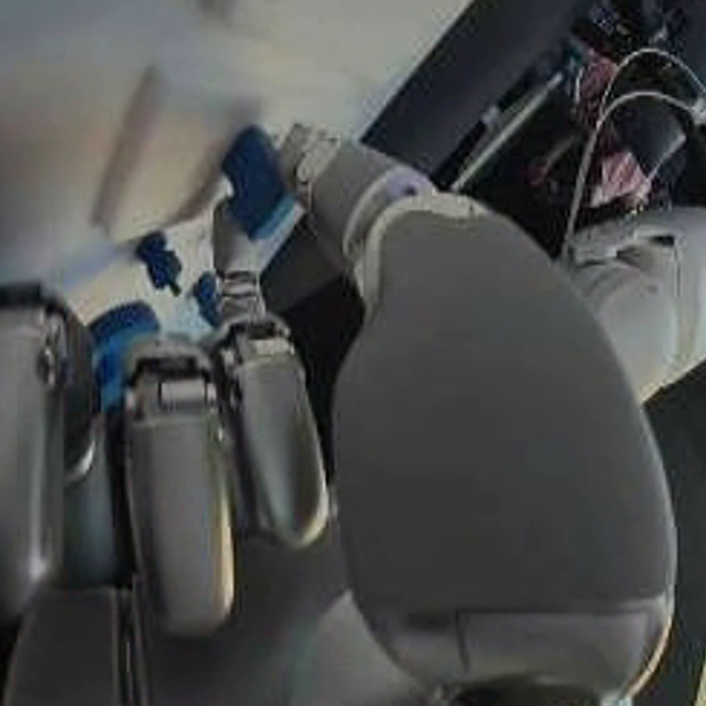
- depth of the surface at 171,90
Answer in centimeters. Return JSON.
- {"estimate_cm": 8.1}
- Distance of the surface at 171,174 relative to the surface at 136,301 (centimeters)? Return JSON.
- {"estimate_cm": 8.4}
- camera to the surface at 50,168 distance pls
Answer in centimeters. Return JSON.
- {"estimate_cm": 7.2}
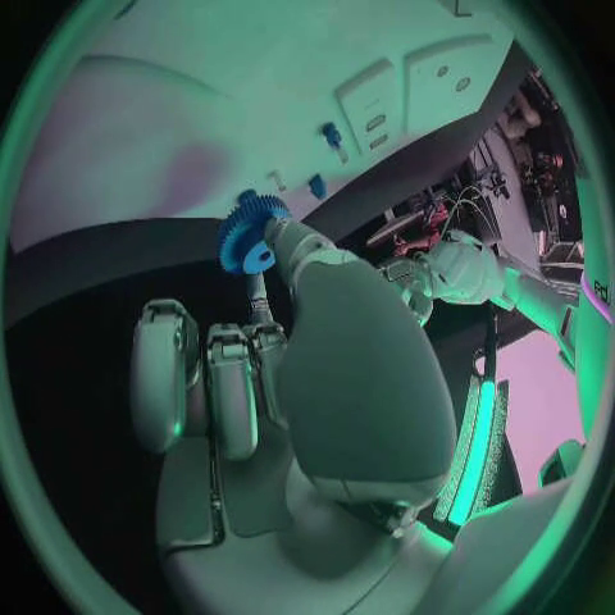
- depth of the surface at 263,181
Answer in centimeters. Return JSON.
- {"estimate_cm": 17.2}
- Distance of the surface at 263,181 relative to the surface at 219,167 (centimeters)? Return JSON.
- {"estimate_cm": 5.9}
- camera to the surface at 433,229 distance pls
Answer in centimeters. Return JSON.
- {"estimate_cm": 127.3}
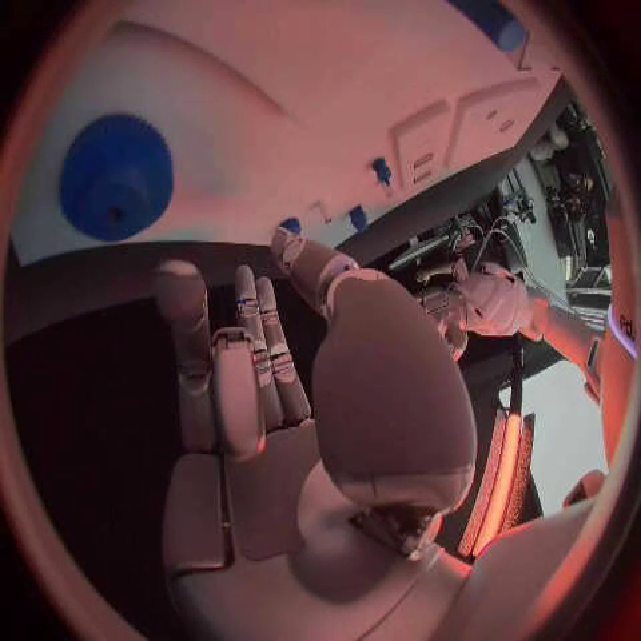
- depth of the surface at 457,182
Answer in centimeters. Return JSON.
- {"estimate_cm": 22.8}
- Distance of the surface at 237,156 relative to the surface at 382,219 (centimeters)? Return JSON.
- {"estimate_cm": 28.0}
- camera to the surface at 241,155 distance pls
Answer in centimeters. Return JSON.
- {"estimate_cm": 8.6}
